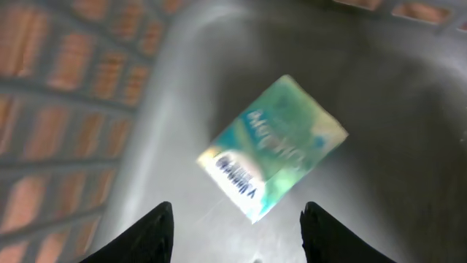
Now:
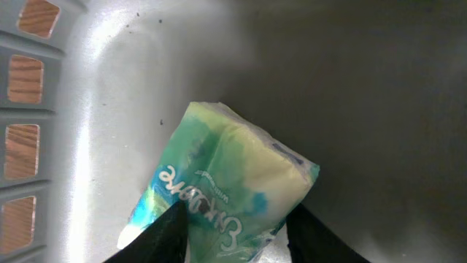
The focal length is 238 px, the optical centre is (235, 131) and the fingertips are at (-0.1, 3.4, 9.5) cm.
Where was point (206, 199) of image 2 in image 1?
[277, 138]
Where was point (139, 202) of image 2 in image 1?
[225, 131]
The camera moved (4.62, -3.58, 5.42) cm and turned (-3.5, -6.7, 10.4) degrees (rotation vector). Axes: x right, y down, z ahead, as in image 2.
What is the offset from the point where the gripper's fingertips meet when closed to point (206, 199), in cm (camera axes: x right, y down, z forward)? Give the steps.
In image 1: (277, 138)
Lens distortion: small
Without the rotation = (277, 138) rotated by (3.5, 6.7, -10.4) degrees = (306, 113)
Shift in x = 306 - 206 = 100 px
Pixels from centre = 306 - 235 = 71 px
Depth = (focal length · move right - pixels from centre · move ahead) / shift = (238 · 4.62 - 71 · 5.42) / 100 = (1099.56 - 384.82) / 100 = 714.74 / 100 = 7.1 cm
Right of the camera = (x - centre x) · depth / focal length = (206 - 235) · 7.1 / 238 = -0.9 cm
Down from the camera = (y - centre y) · depth / focal length = (199 - 131) · 7.1 / 238 = 2.0 cm
Offset = (right, down, depth) - fingertips = (-0.9, 2.0, 7.1) - (-0.1, 3.4, 9.5) = (-0.8, -1.4, -2.4) cm
Between the fingers? no
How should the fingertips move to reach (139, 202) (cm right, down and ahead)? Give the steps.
In image 1: (225, 131)
Lens distortion: small
Without the rotation = (225, 131) rotated by (3.5, 6.7, -10.4) degrees = (252, 116)
Shift in x = 252 - 139 = 113 px
Pixels from centre = 252 - 235 = 17 px
Depth = (focal length · move right - pixels from centre · move ahead) / shift = (238 · 4.62 - 17 · 5.42) / 113 = (1099.56 - 92.14) / 113 = 1007.42 / 113 = 8.9 cm
Right of the camera = (x - centre x) · depth / focal length = (139 - 235) · 8.9 / 238 = -3.6 cm
Down from the camera = (y - centre y) · depth / focal length = (202 - 131) · 8.9 / 238 = 2.7 cm
Offset = (right, down, depth) - fingertips = (-3.6, 2.7, 8.9) - (-0.1, 3.4, 9.5) = (-3.5, -0.7, -0.6) cm
Between the fingers? maybe
